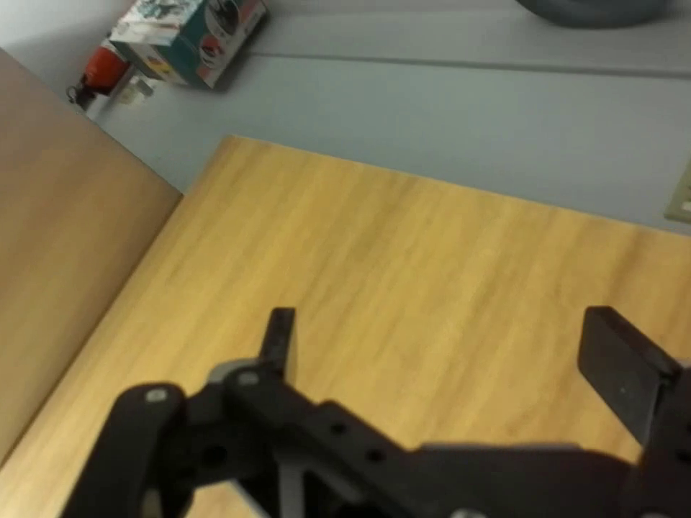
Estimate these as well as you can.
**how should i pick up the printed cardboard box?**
grip it gently by two opposite sides so the cardboard doesn't get crushed.

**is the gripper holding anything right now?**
no, its jaws are open and there's nothing between them.

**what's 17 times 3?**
51

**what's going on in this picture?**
a black gripper is open above a wood-grain surface, with a teal and white printed box and a red-orange item on a grey surface in the background.

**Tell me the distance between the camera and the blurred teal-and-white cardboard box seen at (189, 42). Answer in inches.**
45

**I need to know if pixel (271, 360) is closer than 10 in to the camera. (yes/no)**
Yes.

